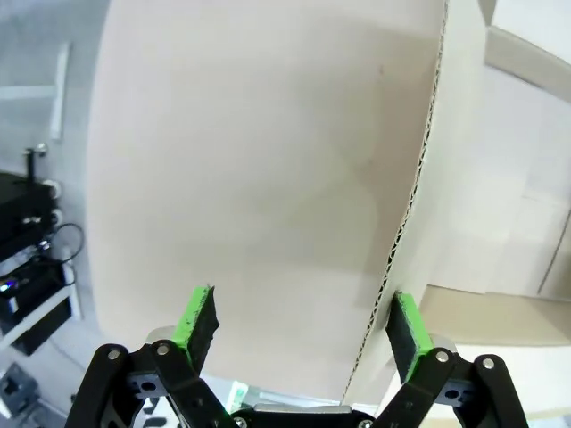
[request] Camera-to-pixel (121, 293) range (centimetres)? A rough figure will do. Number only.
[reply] 40
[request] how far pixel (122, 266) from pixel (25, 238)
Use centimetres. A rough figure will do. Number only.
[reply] 117
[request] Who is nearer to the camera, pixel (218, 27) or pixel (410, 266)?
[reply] pixel (410, 266)
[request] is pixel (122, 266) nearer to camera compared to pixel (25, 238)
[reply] Yes
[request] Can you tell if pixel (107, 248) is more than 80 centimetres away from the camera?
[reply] No
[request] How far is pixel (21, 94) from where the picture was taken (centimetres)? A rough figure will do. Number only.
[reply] 119
